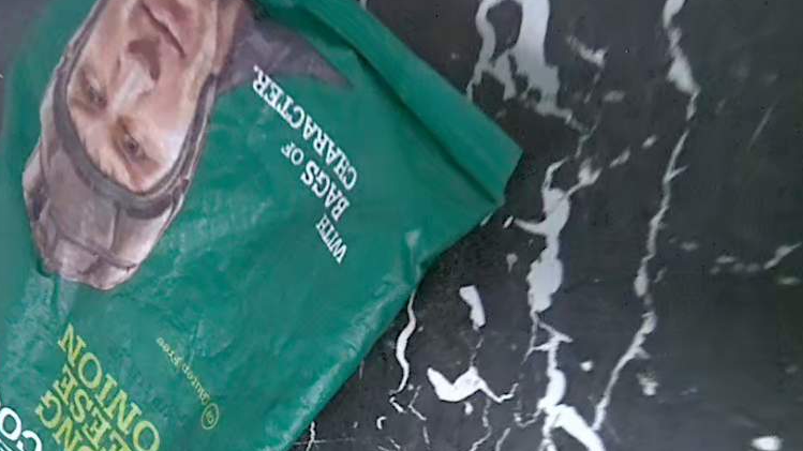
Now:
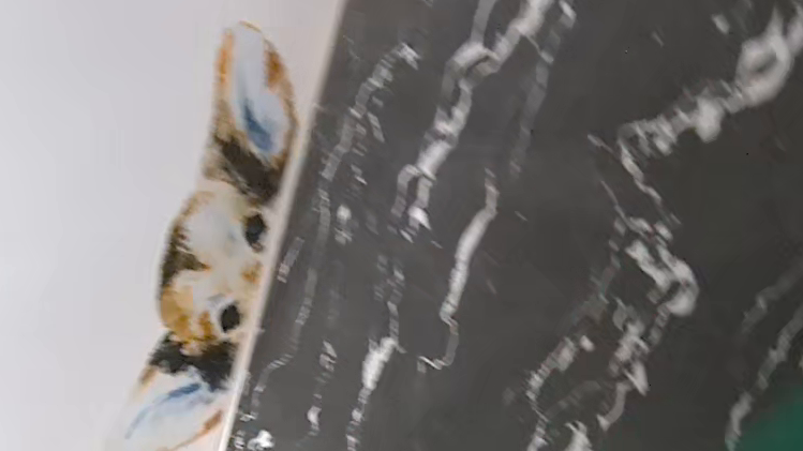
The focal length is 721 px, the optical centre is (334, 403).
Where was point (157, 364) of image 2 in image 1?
out of view
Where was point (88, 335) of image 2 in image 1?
out of view
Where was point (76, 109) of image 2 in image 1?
out of view
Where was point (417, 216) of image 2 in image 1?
out of view
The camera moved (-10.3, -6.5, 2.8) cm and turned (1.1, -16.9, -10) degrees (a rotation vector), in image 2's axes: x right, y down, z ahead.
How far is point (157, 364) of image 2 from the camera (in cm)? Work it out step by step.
Same point in image 1: out of view, so can't triangulate
Depth by eye ≈ 51.0 cm
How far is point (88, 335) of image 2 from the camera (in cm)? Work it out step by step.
Same point in image 1: out of view, so can't triangulate
Depth by eye ≈ 47.2 cm
